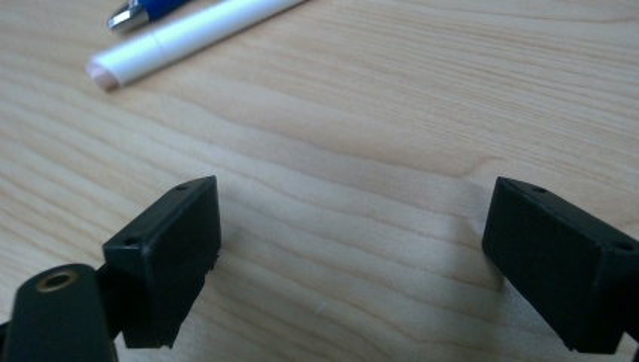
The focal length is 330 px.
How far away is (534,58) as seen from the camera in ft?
0.448

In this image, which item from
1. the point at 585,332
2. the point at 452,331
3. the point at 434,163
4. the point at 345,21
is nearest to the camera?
the point at 585,332

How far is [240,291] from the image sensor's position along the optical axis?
98 mm

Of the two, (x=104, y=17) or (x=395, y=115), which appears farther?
(x=104, y=17)

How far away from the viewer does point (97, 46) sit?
14.2 centimetres

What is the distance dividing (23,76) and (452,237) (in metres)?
0.179

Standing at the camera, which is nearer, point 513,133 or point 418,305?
point 418,305

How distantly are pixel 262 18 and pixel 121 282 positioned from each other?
126mm

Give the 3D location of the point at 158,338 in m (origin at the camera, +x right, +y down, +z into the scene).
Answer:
(-0.031, 0.031, 0.063)

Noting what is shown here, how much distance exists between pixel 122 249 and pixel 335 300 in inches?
2.38

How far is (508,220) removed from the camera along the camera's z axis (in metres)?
0.081

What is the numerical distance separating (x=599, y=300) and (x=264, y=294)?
7.9 cm

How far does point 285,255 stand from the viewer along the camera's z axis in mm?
102

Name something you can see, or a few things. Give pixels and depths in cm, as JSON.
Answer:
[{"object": "white pen", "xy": [187, 33], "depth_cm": 13.3}]

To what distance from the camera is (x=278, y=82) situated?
0.131 metres

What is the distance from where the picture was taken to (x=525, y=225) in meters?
0.075

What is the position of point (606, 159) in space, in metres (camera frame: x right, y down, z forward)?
(0.103, -0.008, 0.116)

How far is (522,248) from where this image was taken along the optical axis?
3.02 inches
